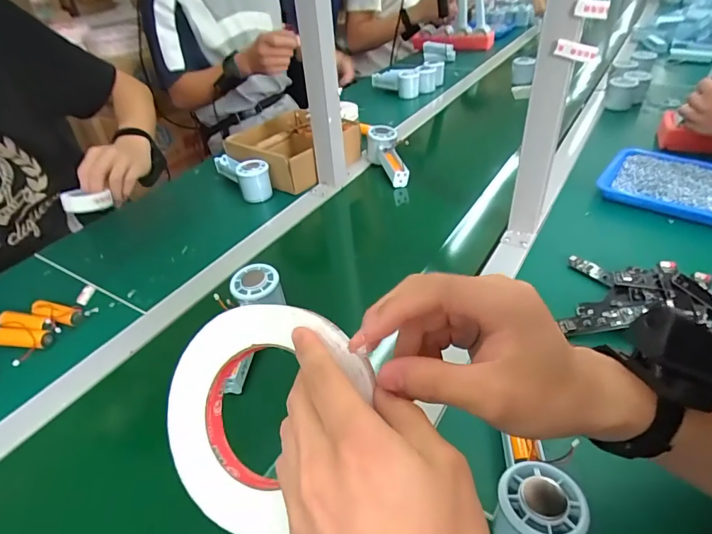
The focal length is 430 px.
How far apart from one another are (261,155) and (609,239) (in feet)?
1.938

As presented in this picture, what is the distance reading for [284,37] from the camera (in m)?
0.835

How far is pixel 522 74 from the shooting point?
118.1 cm

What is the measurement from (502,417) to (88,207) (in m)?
0.584

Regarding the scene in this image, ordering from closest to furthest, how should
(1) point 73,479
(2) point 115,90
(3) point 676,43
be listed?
(2) point 115,90, (1) point 73,479, (3) point 676,43

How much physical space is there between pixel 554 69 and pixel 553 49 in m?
0.021

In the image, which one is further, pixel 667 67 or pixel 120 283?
pixel 667 67

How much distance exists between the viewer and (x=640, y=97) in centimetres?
99.6

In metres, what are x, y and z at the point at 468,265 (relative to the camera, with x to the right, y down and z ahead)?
(0.441, -0.007, 1.696)

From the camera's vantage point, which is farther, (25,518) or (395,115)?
(395,115)

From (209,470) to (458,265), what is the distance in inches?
59.72

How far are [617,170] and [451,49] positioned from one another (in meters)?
0.901

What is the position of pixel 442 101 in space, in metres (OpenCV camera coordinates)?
(0.234, -0.445, 1.162)

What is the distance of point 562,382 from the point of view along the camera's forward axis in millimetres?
216

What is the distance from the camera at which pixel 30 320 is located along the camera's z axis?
1.769 ft

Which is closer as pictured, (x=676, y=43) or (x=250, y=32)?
(x=250, y=32)

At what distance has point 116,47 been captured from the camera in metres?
1.238

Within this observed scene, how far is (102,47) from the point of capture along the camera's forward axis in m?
1.260

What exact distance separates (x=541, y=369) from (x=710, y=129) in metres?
0.756

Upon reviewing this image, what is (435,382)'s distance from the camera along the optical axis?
22.0 centimetres

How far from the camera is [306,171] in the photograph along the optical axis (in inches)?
30.15

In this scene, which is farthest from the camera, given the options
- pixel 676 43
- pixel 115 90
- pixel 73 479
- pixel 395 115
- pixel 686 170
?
pixel 676 43

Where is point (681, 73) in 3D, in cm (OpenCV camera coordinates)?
(89.3, -53.0, 118.2)
